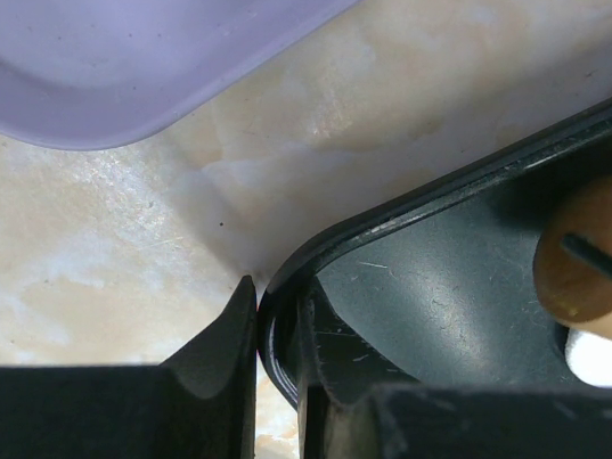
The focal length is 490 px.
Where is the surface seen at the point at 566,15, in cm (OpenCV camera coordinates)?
(6.2, -5.1, 11.9)

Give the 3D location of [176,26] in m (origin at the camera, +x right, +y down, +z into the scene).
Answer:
(-0.029, -0.045, 0.107)

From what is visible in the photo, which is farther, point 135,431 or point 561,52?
point 561,52

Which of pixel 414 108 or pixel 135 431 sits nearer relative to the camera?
pixel 135 431

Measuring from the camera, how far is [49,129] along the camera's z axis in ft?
0.36

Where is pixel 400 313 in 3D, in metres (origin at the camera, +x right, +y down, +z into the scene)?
(0.031, 0.028, 0.165)

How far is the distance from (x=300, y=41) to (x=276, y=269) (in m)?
0.07

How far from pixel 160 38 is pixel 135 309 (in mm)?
83

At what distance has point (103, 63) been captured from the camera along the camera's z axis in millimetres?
109

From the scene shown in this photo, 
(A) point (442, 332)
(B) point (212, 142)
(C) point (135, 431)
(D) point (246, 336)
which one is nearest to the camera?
(C) point (135, 431)

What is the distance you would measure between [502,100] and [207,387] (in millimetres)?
104

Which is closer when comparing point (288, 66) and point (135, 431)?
point (135, 431)

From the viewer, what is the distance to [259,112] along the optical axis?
0.398ft

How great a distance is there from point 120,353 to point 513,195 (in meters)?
0.13

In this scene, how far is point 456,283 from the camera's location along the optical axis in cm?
16.2

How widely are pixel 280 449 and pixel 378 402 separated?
0.18 m

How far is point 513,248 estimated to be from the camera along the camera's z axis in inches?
6.17

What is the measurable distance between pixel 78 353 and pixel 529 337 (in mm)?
156

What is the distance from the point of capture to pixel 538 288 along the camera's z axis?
0.449ft

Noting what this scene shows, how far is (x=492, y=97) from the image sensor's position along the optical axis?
0.13 m

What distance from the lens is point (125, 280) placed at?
0.473ft

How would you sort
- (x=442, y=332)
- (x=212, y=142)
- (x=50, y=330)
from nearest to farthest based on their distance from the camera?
(x=212, y=142), (x=50, y=330), (x=442, y=332)

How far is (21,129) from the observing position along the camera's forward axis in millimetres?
108
